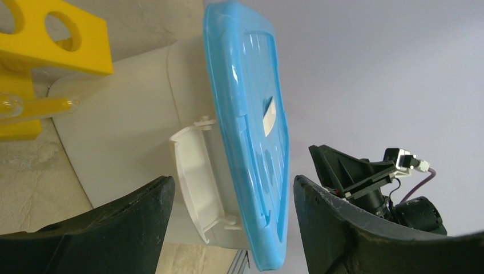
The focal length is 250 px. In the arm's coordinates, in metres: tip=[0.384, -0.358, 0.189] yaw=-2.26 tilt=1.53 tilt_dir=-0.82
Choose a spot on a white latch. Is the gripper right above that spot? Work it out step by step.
White latch: pixel (197, 177)
Going straight down, the gripper lands at: (18, 205)
Error right in the image ≈ 0.019 m
Error up in the image ≈ 0.014 m
Image right, in the arm's axes = (cos(yaw), sin(yaw)) = (cos(-2.26), sin(-2.26)) = (-0.636, -0.772)
Image up, in the arm's axes = (-sin(yaw), cos(yaw)) = (0.772, -0.636)
Move = error right · image right + error up · image up = 0.019 · (-0.636, -0.772) + 0.014 · (0.772, -0.636) = (-0.001, -0.024) m
Goal = tip + move = (0.384, -0.358) + (-0.001, -0.024) = (0.383, -0.382) m
Distance to move = √((-0.001)² + (-0.024)²) = 0.024 m
Lined up (within 0.02 m)? 0.024 ≥ 0.02, so no
